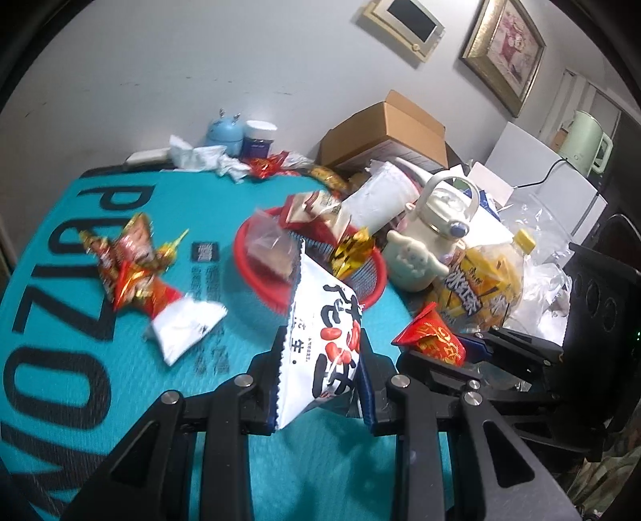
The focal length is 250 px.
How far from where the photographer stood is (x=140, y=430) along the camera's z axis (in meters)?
0.047

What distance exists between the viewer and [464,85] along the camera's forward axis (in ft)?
1.811

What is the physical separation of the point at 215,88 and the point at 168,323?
0.493 metres

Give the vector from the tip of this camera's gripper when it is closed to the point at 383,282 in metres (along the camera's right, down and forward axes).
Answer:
(0.073, -0.022, 0.142)

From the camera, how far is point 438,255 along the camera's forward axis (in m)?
0.313

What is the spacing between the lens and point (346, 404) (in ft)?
0.333

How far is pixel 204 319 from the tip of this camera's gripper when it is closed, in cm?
12.9

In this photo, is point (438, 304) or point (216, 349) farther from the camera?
point (438, 304)

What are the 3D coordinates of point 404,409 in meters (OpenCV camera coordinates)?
(0.027, 0.044, 0.066)

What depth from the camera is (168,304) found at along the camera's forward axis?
22.0cm

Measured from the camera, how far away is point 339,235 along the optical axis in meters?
0.275

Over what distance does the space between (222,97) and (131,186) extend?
27.2cm

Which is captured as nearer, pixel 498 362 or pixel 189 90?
pixel 498 362

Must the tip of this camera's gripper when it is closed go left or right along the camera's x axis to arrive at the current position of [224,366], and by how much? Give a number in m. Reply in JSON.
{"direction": "left", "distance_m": 0.090}

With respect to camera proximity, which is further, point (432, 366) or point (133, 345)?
point (133, 345)

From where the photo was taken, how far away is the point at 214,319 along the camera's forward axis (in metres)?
0.212

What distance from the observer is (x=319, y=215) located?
27.3 centimetres

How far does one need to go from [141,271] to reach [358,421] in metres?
0.274

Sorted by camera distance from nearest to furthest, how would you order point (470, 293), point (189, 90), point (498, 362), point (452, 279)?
point (498, 362)
point (470, 293)
point (452, 279)
point (189, 90)

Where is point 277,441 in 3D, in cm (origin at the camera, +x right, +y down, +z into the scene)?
(-3.7, 14.8, 17.6)

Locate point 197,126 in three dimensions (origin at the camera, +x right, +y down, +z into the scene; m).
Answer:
(-0.275, -0.327, 0.434)

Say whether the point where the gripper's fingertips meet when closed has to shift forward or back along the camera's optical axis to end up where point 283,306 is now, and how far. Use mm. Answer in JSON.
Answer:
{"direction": "forward", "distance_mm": 82}

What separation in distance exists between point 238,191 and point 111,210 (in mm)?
237

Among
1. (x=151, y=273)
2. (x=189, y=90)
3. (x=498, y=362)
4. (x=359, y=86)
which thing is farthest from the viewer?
(x=359, y=86)

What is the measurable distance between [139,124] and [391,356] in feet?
2.137

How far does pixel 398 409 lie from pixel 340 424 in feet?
0.554

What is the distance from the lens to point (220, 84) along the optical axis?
386mm
